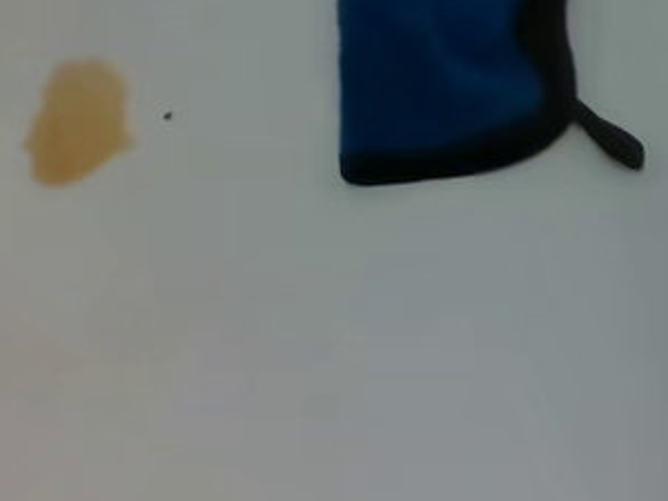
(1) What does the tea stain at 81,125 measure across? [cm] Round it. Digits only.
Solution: 4
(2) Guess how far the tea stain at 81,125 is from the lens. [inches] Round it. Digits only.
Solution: 24
